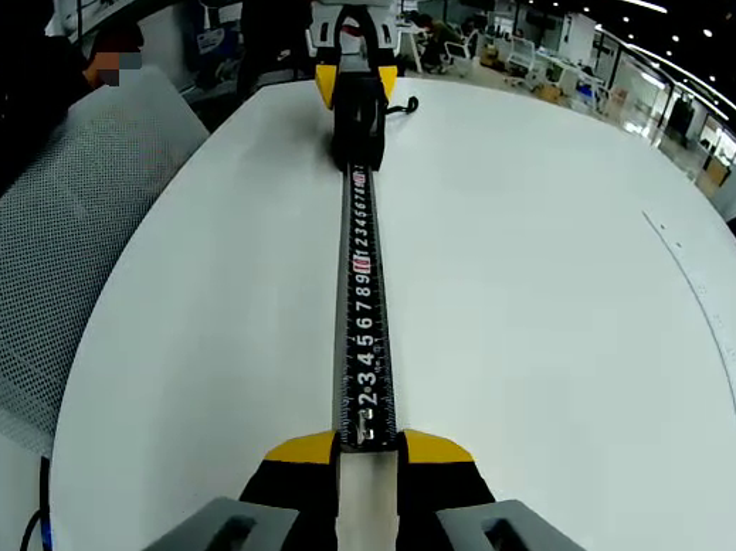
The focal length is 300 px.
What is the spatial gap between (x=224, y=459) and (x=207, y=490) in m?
0.020

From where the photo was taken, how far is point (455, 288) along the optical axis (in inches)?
6.92

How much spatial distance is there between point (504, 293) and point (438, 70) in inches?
149.83

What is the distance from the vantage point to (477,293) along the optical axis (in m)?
0.173

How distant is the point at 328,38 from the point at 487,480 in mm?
383

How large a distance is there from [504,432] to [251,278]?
0.167 meters

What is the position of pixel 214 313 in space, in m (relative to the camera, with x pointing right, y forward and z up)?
(-0.090, 0.159, -0.022)

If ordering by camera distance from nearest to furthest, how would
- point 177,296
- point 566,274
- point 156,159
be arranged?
1. point 177,296
2. point 566,274
3. point 156,159

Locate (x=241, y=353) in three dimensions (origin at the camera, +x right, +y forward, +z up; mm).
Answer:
(-67, 145, -41)

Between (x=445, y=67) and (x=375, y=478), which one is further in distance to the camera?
(x=445, y=67)

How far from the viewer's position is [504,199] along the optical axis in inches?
9.43

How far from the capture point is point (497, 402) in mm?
131

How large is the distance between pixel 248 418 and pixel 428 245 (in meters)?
0.151

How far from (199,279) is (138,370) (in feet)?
0.236

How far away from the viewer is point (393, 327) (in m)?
0.158

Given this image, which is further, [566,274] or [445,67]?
[445,67]

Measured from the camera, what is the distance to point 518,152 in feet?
1.007

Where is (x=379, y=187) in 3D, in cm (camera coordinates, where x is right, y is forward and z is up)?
(0.9, 23.9, 7.2)

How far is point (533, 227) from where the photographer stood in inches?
8.56

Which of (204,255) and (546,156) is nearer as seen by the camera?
(204,255)

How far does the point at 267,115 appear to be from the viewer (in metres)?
0.380

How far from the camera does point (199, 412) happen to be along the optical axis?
122 mm

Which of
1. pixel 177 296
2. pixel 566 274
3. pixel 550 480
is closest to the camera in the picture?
pixel 550 480
